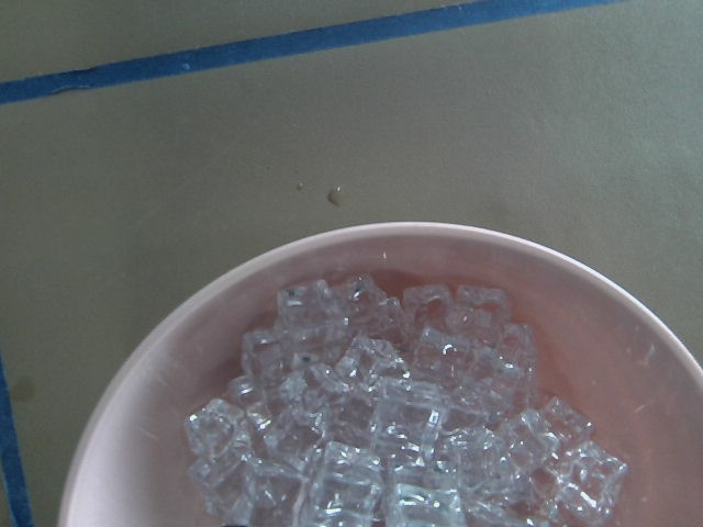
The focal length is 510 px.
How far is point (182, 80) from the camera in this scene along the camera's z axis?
236 mm

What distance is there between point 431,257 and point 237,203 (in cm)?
10.6

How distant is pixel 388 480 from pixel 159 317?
0.130 m

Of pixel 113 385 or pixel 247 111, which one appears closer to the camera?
pixel 113 385

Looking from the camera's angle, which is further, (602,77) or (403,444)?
(602,77)

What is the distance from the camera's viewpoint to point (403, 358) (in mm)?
200

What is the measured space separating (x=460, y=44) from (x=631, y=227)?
0.119m

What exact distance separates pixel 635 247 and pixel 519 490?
126mm

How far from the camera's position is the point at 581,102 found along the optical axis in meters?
0.239

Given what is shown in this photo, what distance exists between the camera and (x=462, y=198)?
9.46 inches

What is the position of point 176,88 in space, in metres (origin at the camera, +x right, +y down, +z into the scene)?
(-0.082, -0.081, 0.236)

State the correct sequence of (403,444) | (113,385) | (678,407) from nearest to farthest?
(113,385), (678,407), (403,444)

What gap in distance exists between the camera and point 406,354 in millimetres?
200

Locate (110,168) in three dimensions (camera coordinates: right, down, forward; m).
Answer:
(-0.114, -0.044, 0.238)

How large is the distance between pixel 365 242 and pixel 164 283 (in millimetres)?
125

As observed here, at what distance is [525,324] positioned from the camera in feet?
0.657

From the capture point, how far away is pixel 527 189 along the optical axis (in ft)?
0.790

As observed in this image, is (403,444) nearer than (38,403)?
Yes

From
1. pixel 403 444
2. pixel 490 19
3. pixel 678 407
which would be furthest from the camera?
pixel 490 19

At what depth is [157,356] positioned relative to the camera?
0.156 m

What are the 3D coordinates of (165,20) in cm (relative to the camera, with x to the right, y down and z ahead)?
(-8.7, -11.2, 23.5)

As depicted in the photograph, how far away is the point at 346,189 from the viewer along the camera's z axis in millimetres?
240

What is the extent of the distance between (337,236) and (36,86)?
18.0 centimetres
